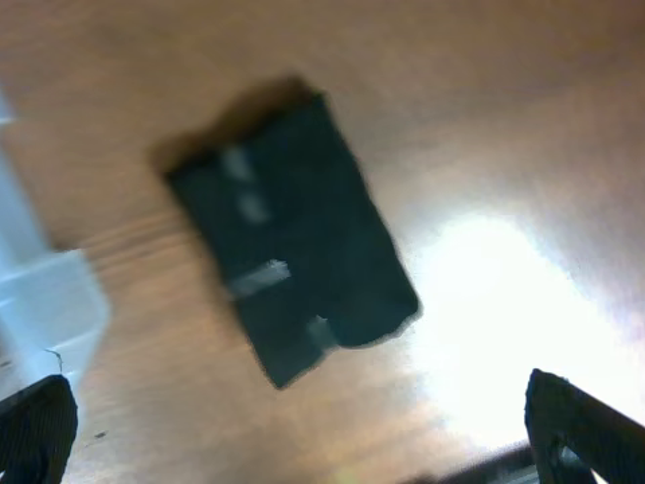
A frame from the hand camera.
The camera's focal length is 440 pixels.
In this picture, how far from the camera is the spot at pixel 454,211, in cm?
Approximately 36.8 cm.
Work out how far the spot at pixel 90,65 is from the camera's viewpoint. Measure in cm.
29.6 cm from the camera.
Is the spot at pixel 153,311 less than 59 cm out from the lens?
yes
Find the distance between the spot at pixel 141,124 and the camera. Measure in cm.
31.1 cm from the camera.
